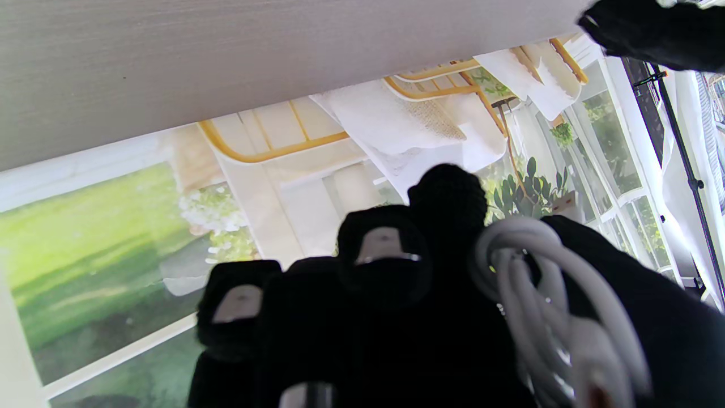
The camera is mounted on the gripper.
| farther target (the spot at (244,204), the spot at (142,115)) | the spot at (244,204) |
| depth to the spot at (235,220) | 36.5 cm |
| camera depth of the spot at (136,313) | 30.8 cm |
| range offset the spot at (327,72) behind the spot at (122,79) | 14.2 cm |
| viewer distance to the spot at (269,203) | 38.6 cm |
